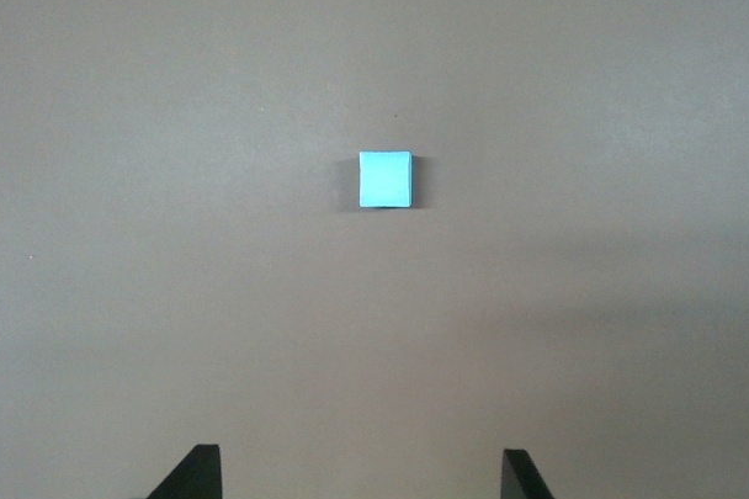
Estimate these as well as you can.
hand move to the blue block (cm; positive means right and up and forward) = [0, 16, 40]
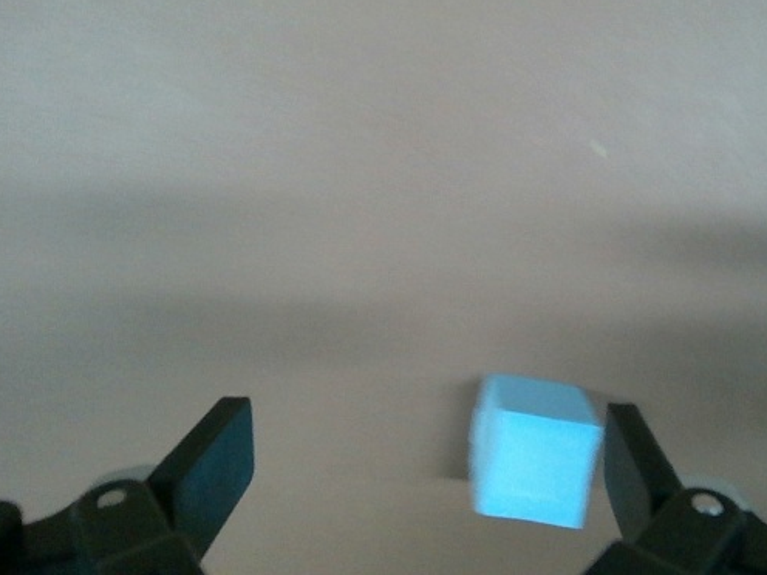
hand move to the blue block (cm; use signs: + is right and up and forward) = [5, -8, 16]
